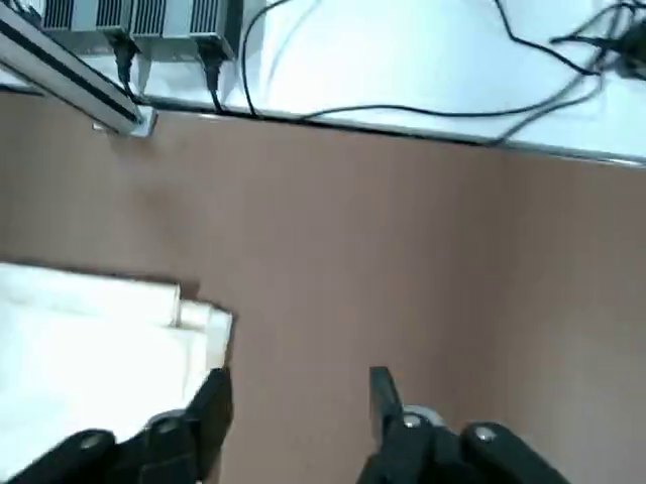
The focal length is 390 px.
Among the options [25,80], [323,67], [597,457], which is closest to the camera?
[25,80]

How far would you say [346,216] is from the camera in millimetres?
456

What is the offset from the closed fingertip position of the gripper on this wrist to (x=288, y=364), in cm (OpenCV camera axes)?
(-3.3, 8.3, 28.9)

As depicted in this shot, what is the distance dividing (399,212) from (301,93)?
192mm

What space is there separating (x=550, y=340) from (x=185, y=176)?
46.1cm

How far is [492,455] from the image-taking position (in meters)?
0.090

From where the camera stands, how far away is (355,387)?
16.99 inches

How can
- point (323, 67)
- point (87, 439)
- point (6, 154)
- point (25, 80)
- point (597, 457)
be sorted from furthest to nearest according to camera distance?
point (6, 154) > point (323, 67) > point (597, 457) > point (25, 80) > point (87, 439)

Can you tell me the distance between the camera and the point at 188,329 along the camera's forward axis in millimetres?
461

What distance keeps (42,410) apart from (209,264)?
272 mm

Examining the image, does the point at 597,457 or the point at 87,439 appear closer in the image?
the point at 87,439

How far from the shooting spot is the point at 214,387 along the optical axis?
12.9 cm

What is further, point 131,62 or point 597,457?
point 131,62

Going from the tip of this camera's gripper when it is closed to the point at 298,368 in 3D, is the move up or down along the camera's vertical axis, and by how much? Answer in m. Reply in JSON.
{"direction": "down", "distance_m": 0.087}

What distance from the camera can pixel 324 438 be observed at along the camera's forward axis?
42.9 cm

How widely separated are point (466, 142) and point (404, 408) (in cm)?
41.1

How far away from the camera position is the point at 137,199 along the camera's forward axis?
493 mm

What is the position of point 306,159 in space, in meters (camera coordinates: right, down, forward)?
(-0.022, -0.101, 0.471)

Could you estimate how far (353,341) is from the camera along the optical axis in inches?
17.24

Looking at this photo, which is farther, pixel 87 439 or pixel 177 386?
pixel 177 386

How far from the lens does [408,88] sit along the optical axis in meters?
0.465

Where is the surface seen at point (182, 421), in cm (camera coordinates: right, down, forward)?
(-4.0, 5.0, 10.8)

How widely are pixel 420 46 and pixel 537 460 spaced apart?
18.96 inches

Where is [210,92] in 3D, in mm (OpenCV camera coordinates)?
(-145, -194, 496)

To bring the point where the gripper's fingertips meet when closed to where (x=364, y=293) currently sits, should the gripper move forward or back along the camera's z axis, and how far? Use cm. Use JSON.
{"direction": "forward", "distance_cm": 28.7}

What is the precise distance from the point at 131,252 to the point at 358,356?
306mm

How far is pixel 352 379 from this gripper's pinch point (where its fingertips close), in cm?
29.6
